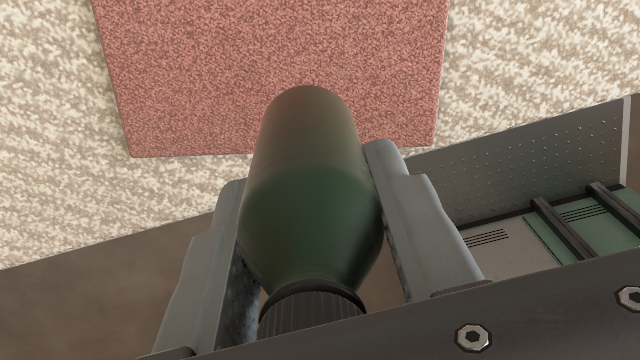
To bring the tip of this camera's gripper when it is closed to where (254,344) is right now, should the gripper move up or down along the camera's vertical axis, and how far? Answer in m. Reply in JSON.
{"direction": "down", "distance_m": 0.023}

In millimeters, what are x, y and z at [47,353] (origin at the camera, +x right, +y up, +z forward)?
(-961, -612, 1542)

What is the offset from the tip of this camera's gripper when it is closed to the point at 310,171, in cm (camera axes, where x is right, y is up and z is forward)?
(0.0, 0.4, -4.6)

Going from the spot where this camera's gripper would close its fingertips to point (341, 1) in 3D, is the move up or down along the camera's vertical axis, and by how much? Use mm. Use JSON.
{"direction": "up", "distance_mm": 146}

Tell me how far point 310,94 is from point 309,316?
0.107 m

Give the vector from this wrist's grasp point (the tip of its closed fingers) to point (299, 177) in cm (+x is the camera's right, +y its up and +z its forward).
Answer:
(-0.2, 0.2, -4.7)

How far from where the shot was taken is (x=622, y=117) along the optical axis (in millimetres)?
1038

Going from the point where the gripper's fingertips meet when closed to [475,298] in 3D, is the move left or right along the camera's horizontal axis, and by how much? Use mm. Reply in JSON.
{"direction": "right", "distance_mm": 25}

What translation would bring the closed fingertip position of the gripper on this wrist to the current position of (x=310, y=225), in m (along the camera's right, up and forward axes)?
(0.000, -0.009, -0.055)

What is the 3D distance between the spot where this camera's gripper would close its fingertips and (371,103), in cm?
25.7

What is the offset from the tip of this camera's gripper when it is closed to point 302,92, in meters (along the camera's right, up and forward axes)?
(-0.004, 0.035, 0.017)

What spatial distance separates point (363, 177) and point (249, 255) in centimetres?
3.6

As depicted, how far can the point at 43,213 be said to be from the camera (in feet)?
1.459

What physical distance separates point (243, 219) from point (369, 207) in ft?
0.104

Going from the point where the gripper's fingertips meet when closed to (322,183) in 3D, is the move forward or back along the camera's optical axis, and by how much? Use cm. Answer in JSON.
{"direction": "back", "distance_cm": 4.8}

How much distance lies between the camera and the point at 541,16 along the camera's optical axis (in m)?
0.376

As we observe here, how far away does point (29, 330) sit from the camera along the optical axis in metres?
1.486

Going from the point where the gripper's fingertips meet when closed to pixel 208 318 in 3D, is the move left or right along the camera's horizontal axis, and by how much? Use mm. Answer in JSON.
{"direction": "left", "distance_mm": 21}

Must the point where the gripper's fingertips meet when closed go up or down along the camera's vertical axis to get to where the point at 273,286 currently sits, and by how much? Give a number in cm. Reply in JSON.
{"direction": "down", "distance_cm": 2.2}

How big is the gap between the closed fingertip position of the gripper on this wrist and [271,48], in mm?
246
